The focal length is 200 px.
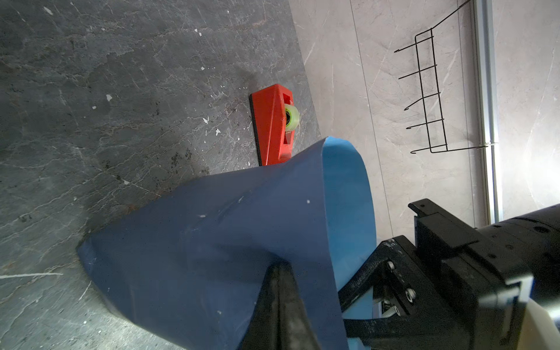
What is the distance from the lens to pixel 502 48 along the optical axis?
20.77 inches

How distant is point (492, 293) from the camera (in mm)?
88

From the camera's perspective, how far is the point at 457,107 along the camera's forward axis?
0.603 metres

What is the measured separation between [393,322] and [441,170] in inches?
29.84

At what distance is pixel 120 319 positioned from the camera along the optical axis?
173 millimetres

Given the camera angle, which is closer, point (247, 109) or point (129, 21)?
point (129, 21)

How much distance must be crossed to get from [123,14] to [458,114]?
2.712 feet

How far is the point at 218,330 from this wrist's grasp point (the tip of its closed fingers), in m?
0.042

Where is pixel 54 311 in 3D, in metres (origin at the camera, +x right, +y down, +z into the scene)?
(-0.164, 0.099, 0.143)

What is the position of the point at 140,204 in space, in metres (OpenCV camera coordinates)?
(-0.141, 0.035, 0.198)

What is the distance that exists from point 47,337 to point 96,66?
208 millimetres

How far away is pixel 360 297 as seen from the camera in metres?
0.139

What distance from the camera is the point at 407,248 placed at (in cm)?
13.7

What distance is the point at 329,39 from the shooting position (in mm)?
694

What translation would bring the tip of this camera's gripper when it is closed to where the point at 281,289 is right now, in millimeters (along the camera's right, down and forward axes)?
(1, -7, -20)

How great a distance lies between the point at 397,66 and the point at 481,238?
2.254 feet

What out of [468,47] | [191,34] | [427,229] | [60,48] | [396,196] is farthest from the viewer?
[396,196]

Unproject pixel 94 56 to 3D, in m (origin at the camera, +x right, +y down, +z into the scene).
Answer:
(-0.174, -0.098, 0.184)

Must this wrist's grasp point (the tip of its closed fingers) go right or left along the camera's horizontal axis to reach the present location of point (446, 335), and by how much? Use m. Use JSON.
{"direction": "right", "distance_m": 0.083}

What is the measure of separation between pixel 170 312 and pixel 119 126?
169mm

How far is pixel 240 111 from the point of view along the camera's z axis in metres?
0.357

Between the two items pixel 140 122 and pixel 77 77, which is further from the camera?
pixel 140 122

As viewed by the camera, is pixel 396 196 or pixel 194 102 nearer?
pixel 194 102

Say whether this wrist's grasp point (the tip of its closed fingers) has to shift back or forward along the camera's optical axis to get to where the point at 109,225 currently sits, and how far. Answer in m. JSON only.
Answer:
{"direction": "forward", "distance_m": 0.071}

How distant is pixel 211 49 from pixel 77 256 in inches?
11.79

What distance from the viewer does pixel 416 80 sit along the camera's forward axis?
24.65 inches

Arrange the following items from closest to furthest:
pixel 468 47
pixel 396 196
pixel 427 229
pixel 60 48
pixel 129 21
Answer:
pixel 427 229, pixel 60 48, pixel 129 21, pixel 468 47, pixel 396 196
